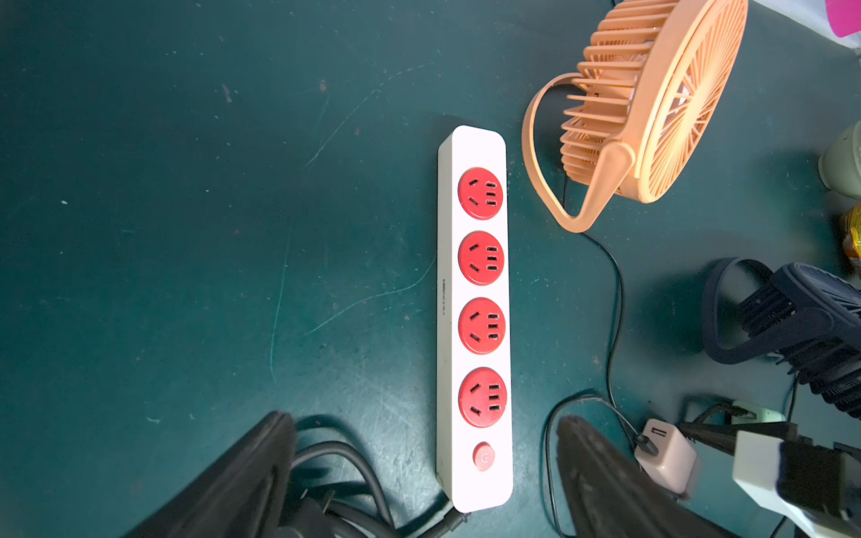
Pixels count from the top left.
**To push the power strip away from the orange desk fan, should I put my hand on the right or left side of the power strip, as seen from the camera? Format: JSON**
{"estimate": "right"}

**If you cut out the power strip and the orange desk fan and pasted them in a row keeping their left-to-right order, which would be leftmost, the power strip or the orange desk fan? Format: JSON**
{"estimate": "the power strip"}

